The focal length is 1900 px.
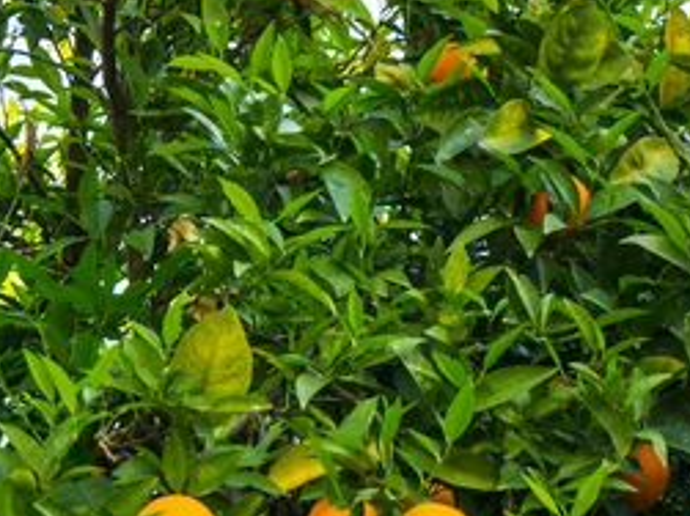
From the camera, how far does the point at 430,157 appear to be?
2.80 metres

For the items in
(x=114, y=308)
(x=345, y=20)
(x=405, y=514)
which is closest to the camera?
(x=405, y=514)

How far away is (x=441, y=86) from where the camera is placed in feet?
8.98

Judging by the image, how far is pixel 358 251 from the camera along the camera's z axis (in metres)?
2.52

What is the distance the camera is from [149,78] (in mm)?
3350

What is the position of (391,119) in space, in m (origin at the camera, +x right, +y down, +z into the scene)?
(0.07, -0.20, 2.81)

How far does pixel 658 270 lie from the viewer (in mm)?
2632

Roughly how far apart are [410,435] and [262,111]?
0.71 m

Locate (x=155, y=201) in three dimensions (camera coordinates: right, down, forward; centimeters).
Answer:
(-33, -10, 326)

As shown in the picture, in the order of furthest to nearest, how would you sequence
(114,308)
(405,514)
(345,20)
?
(345,20) > (114,308) > (405,514)

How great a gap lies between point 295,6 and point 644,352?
3.11 ft

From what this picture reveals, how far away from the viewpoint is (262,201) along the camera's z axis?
9.05 feet

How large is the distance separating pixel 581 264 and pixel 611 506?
1.42ft

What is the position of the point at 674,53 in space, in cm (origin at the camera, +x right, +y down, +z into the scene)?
(49, -31, 291)

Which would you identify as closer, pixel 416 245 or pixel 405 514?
pixel 405 514

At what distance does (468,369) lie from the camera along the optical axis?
226 cm

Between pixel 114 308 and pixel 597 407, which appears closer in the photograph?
pixel 597 407

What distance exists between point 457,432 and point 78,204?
4.32 ft

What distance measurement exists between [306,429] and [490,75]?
0.92 meters

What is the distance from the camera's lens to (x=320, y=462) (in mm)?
2067

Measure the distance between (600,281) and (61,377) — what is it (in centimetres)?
87

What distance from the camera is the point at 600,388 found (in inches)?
87.7
